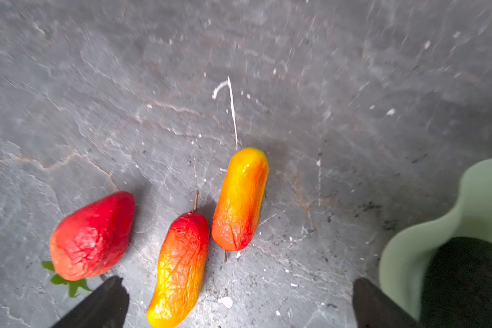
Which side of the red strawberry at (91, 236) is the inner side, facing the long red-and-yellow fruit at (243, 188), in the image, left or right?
Right.
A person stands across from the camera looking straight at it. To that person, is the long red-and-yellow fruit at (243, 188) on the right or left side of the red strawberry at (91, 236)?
Left.
